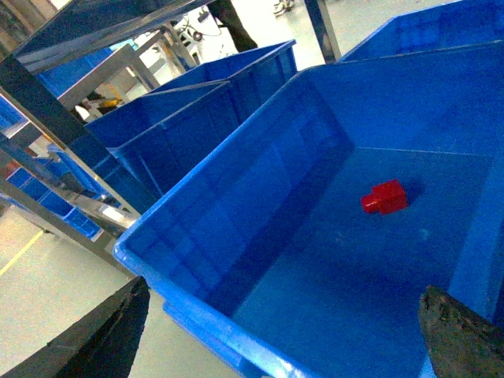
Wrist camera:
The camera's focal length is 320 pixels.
What's the range from the camera to the red block @ (385, 198)? -> 431 mm.
Is the red block @ (385, 198) more than 40 mm wide, edge to edge? (Y/N) -> Y.
